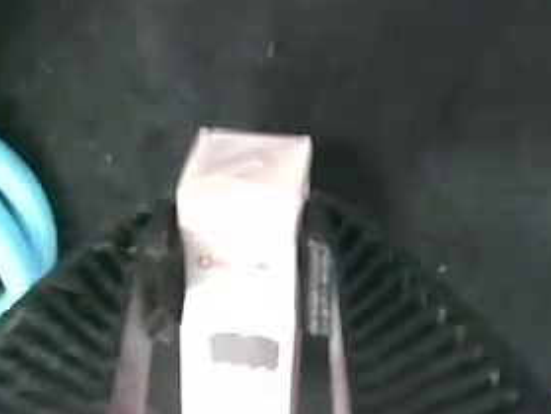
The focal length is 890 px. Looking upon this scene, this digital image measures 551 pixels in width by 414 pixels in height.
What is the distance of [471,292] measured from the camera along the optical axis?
155 mm

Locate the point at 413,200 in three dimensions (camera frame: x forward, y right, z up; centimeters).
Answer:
(14.5, 2.2, 0.1)

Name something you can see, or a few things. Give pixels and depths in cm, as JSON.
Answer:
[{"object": "small pink-and-white block", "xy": [239, 367], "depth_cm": 13.4}]

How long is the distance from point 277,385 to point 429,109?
4.7cm

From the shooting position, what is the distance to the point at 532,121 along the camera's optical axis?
137 millimetres

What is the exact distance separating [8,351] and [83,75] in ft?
0.167

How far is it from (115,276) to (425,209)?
2.19 inches

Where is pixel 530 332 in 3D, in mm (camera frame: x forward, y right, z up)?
(158, 44, -21)

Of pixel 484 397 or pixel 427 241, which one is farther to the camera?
pixel 427 241

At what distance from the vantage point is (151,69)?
136 mm

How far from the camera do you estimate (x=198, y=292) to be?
128 mm

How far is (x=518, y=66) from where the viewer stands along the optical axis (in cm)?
13.2

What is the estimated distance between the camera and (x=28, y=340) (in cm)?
10.3

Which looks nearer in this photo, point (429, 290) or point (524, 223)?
point (429, 290)

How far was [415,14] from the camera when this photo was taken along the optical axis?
0.129m

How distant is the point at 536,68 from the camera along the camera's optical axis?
13.2cm
